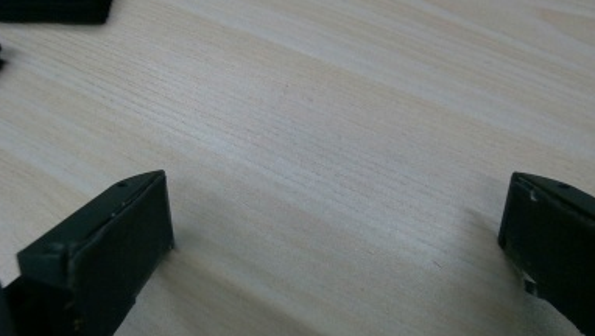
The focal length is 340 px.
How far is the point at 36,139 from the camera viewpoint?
4.48 inches

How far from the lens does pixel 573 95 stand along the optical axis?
11.9 cm

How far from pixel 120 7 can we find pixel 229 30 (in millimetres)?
49

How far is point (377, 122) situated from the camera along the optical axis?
0.377 ft

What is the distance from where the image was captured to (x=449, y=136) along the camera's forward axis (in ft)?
0.367

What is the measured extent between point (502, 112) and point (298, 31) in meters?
0.081

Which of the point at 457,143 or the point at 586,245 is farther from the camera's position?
the point at 457,143

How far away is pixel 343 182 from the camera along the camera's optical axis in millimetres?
105

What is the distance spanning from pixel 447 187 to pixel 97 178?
0.110 metres

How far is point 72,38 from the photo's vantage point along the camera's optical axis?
0.134 metres

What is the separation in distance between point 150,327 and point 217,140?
0.187 ft

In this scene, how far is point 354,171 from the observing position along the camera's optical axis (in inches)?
4.21

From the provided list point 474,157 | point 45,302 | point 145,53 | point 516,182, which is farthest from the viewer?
point 145,53

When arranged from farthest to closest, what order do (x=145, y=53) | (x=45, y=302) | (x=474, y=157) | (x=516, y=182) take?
(x=145, y=53) → (x=474, y=157) → (x=516, y=182) → (x=45, y=302)

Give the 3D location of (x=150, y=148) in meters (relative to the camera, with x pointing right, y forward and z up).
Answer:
(-0.048, 0.112, 0.006)

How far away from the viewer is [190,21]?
0.451ft

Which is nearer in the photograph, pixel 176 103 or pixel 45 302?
pixel 45 302

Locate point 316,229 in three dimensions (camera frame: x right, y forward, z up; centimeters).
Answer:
(0.6, 9.9, -1.8)

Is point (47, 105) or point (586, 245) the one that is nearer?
point (586, 245)

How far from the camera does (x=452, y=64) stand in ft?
0.412

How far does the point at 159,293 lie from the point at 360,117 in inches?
3.20

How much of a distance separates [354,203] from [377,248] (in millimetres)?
15

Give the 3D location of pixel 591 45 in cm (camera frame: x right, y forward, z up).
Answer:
(11.5, 12.9, 4.8)
